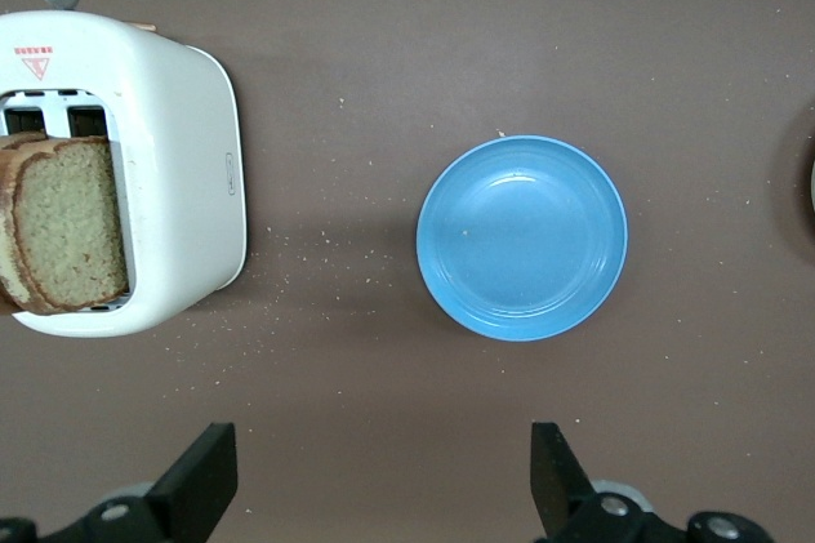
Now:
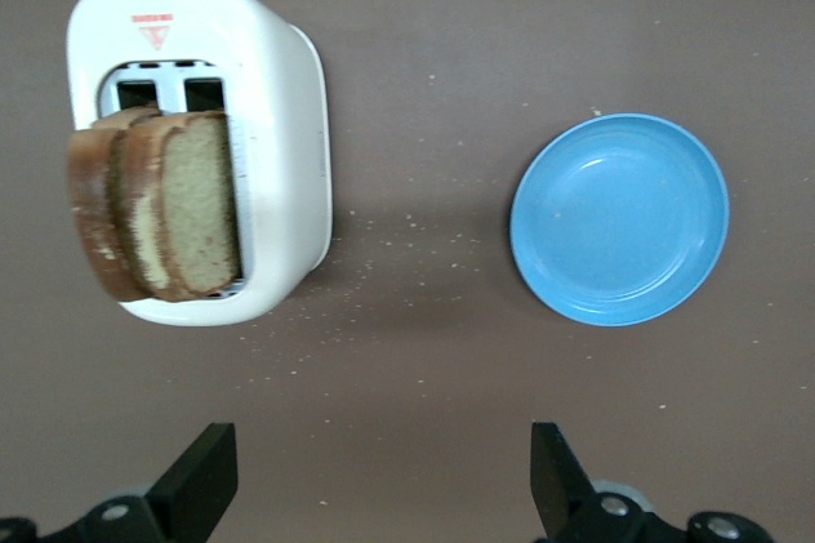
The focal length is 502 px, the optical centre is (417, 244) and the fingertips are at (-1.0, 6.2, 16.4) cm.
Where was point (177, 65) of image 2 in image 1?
[60, 93]
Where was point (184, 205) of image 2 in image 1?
[52, 225]
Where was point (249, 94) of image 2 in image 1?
[127, 121]
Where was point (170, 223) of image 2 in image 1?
[29, 242]
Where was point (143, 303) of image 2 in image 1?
[23, 316]
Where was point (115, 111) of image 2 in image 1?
[4, 135]
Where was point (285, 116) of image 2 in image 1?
[168, 141]
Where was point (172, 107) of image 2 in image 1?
[57, 132]
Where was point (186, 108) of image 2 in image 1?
[70, 134]
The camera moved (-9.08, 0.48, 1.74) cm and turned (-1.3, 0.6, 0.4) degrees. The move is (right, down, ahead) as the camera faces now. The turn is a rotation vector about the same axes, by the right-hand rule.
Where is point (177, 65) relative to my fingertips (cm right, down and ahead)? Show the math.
Match in image 1: (60, 93)
Lens distortion: small
Corrected for the turn = (60, 93) rotated by (1.3, -0.6, -0.4) degrees = (48, 82)
Disparity in x = 48 - 177 = -129 px
Pixels from centre = 48 - 417 = -369 px
Depth = (focal length * move right - pixels from centre * move ahead) / disparity = (502 * (-9.08) - (-369) * 1.74) / (-129) = (-4558.16 - (-642.06)) / (-129) = -3916.1 / (-129) = 30.4 cm
Right of the camera ≈ -14.7 cm
Down from the camera ≈ -11.0 cm
From the fingertips = (right, down, depth) - fingertips = (-14.7, -11.0, 30.4) - (-1.0, 6.2, 16.4) = (-13.7, -17.2, 14.0) cm
If I closed now, would that point be between the fingertips? no
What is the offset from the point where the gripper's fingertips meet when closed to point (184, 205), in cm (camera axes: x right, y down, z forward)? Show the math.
Match in image 1: (52, 225)
Lens distortion: small
Corrected for the turn = (52, 225) rotated by (1.3, -0.6, -0.4) degrees = (43, 216)
Disparity in x = 43 - 184 = -141 px
Pixels from centre = 43 - 417 = -374 px
Depth = (focal length * move right - pixels from centre * move ahead) / disparity = (502 * (-9.08) - (-374) * 1.74) / (-141) = (-4558.16 - (-650.76)) / (-141) = -3907.4 / (-141) = 27.7 cm
Right of the camera = (x - centre x) * depth / focal length = (184 - 417) * 27.7 / 502 = -12.9 cm
Down from the camera = (y - centre y) * depth / focal length = (205 - 244) * 27.7 / 502 = -2.2 cm
From the fingertips = (right, down, depth) - fingertips = (-12.9, -2.2, 27.7) - (-1.0, 6.2, 16.4) = (-11.9, -8.4, 11.3) cm
If I closed now, would that point be between the fingertips? no
